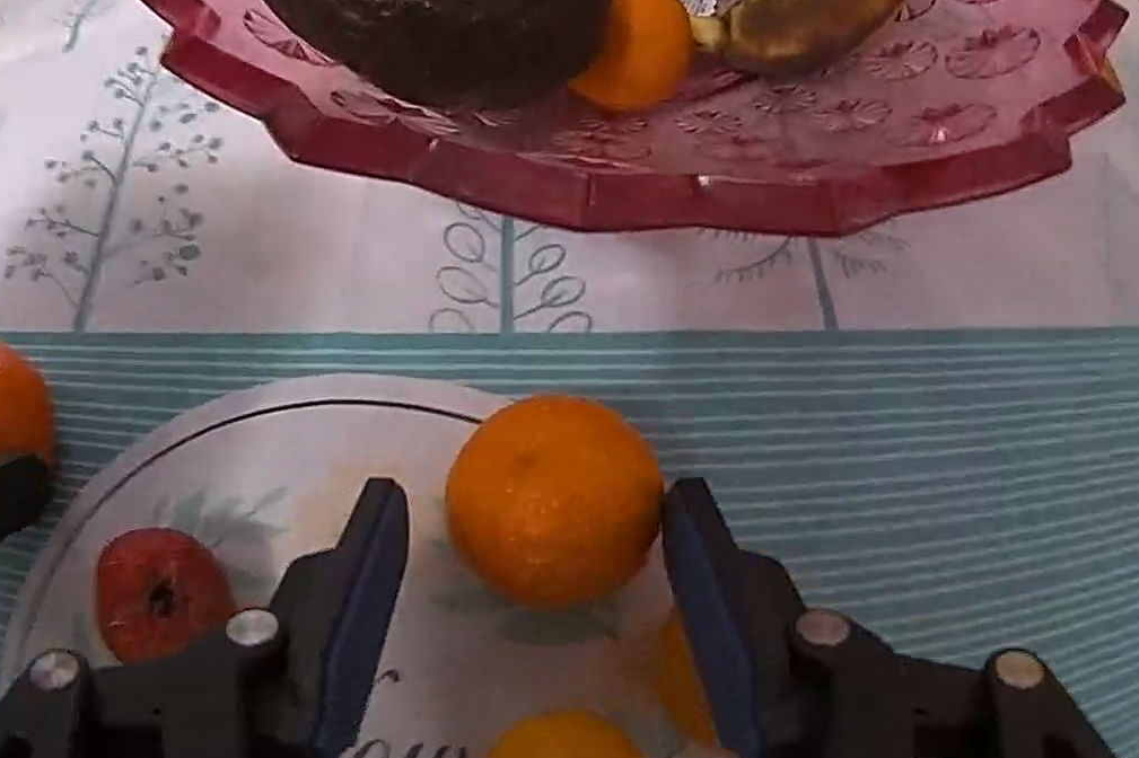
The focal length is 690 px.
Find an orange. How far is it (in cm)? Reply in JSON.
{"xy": [553, 493], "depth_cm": 11.1}
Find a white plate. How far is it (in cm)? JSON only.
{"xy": [440, 702], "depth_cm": 12.7}
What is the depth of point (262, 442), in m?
0.15
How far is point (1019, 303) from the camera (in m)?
0.16
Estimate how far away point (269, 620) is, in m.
0.07
